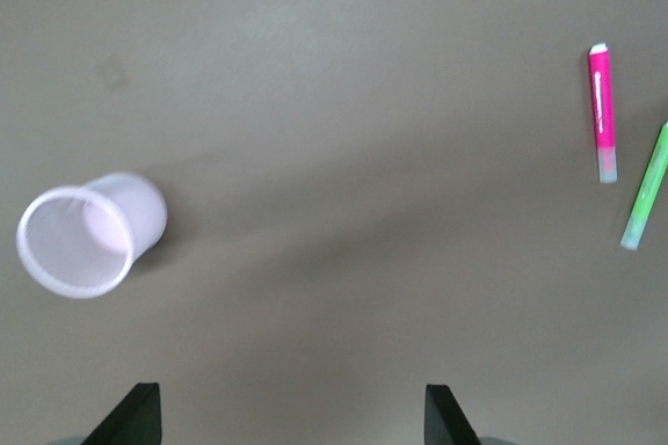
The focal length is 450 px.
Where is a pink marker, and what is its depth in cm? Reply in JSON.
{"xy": [598, 52], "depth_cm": 41.3}
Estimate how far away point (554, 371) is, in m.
0.51
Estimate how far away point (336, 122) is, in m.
0.43
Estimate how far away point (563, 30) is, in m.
0.41
